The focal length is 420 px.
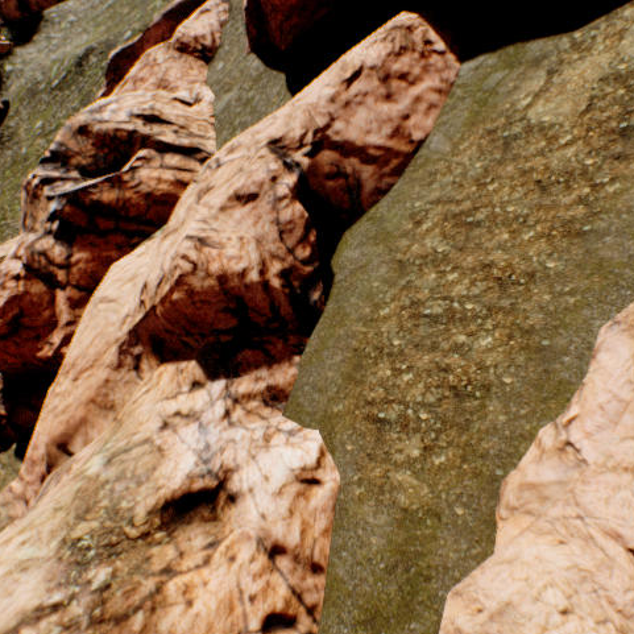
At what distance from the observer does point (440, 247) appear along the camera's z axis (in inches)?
466

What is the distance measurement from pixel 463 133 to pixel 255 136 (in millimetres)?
7586

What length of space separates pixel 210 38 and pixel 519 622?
3614 centimetres

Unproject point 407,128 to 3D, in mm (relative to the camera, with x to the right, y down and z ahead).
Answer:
(3198, -6538, 14202)

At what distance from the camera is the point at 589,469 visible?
21.6ft

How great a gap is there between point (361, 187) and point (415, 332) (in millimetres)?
5976

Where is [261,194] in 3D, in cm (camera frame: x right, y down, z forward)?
(-173, -398, 1379)

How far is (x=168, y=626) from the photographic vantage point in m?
9.11

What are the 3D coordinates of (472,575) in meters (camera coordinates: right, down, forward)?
(2.56, 4.20, 6.77)

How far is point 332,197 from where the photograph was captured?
14518 mm

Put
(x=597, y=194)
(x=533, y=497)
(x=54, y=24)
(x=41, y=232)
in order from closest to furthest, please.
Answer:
(x=533, y=497), (x=597, y=194), (x=41, y=232), (x=54, y=24)

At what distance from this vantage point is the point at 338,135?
47.3 feet

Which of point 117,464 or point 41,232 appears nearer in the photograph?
point 117,464

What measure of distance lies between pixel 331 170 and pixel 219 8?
85.3 feet

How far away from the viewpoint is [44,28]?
196ft

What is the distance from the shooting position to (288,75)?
22.4 metres

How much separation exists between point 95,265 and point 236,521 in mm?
15401

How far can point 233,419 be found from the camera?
1235 centimetres

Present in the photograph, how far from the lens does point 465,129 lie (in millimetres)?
13096

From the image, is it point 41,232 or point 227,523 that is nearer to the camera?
point 227,523

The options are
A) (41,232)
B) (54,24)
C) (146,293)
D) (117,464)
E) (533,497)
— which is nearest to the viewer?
(533,497)

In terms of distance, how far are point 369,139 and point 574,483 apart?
1186cm

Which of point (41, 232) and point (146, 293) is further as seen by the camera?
point (41, 232)
